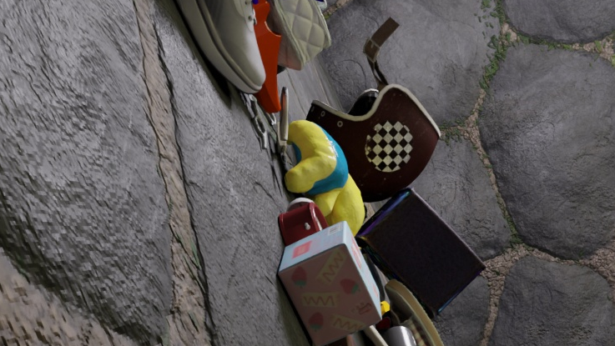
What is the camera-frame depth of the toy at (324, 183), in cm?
113.0
